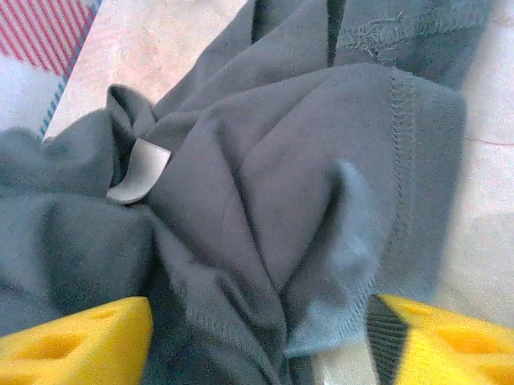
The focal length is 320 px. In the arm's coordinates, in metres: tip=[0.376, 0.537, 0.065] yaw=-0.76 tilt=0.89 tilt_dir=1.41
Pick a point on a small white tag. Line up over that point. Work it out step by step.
Small white tag: pixel (138, 170)
Spot straight below the gripper: (296, 304)
Offset right in the image ≈ -0.097 m
Offset up in the image ≈ 0.068 m
Image right, in the arm's axes = (cos(yaw), sin(yaw)) = (cos(-0.76), sin(-0.76)) = (0.725, -0.689)
Image up, in the arm's axes = (-sin(yaw), cos(yaw)) = (0.689, 0.725)
Move = offset right × image right + offset up × image up = -0.097 × (0.725, -0.689) + 0.068 × (0.689, 0.725) = (-0.023, 0.116) m
Target = tip + move = (0.376, 0.537) + (-0.023, 0.116) = (0.353, 0.653) m
Length of the move = √((-0.023)² + 0.116²) = 0.118 m
Lined up to begin with (within 0.02 m)? 0.118 ≥ 0.02, so no
